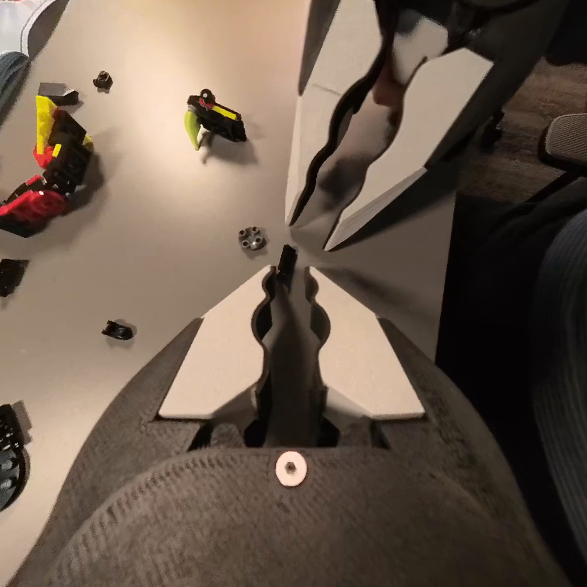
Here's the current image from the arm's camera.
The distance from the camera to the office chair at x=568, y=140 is 29 cm.
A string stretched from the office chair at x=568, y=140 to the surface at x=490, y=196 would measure 83 cm.
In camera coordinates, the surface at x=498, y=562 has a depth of 4 cm.
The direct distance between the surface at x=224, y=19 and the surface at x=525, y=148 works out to 132 cm.
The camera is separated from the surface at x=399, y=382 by 7 cm.
